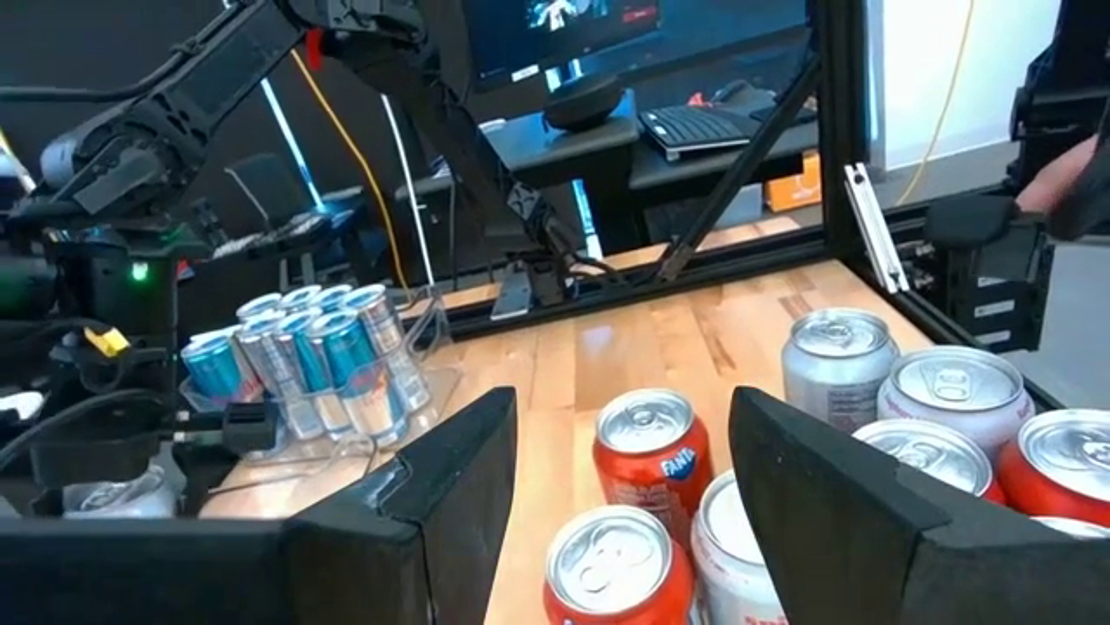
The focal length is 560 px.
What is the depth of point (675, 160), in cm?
104.7
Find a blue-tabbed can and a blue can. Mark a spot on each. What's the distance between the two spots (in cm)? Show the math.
Blue-tabbed can: at (337, 332), depth ≈ 52.2 cm
Blue can: at (226, 381), depth ≈ 57.2 cm
Difference in the image plane ≈ 14.4 cm
Depth difference = 57.2 - 52.2 = 5.0 cm
Straight-line distance = sqrt(difference in the image plane^2 + depth difference^2) = sqrt(14.4^2 + 5.0^2) = 15.2 cm
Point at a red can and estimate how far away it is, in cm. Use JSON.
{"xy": [1053, 460], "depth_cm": 22.3}
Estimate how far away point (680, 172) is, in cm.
100.0
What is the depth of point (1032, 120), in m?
0.622
